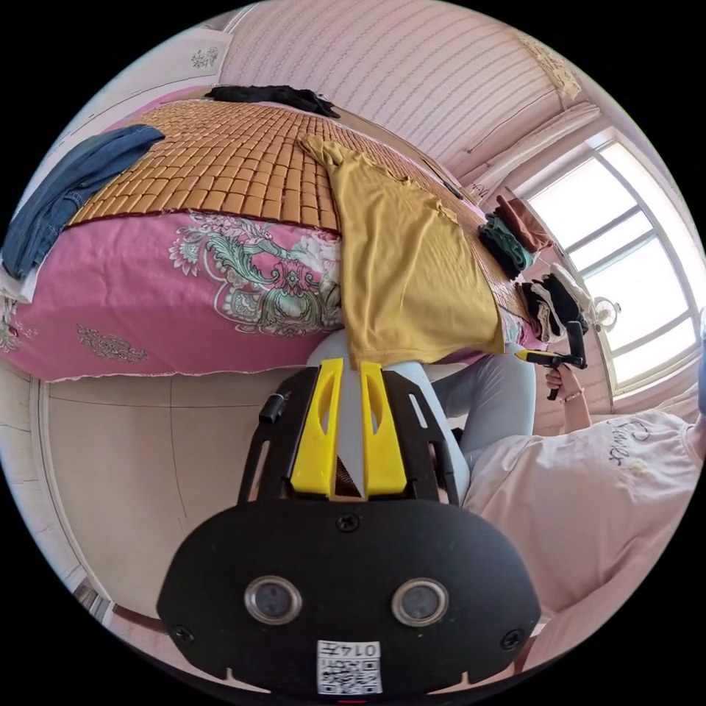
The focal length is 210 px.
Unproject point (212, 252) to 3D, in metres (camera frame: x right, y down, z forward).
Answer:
(-0.158, -0.119, 0.178)

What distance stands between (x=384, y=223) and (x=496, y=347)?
459mm

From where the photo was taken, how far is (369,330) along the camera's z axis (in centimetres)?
26.8

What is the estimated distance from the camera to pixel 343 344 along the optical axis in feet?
0.926

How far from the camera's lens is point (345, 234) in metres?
0.268

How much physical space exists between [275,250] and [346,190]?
23.5 centimetres

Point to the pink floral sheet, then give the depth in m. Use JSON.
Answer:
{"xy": [183, 294], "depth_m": 0.175}

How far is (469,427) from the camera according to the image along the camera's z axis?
0.565 meters

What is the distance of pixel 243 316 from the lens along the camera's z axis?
0.744 ft

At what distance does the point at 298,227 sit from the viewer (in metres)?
0.241

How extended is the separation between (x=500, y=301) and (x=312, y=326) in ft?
2.113

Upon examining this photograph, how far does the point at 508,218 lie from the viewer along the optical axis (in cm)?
66.8

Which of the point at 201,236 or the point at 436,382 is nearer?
the point at 201,236

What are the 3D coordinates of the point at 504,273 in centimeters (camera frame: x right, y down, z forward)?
(70.7, -40.9, 77.8)

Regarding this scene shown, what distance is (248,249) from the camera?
0.660 ft

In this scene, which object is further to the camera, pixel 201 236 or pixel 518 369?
pixel 518 369

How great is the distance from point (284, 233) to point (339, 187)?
184mm

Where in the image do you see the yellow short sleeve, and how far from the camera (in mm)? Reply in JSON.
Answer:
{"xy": [401, 272], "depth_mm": 318}

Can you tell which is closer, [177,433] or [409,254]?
[409,254]

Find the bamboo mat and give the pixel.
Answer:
(235, 165)
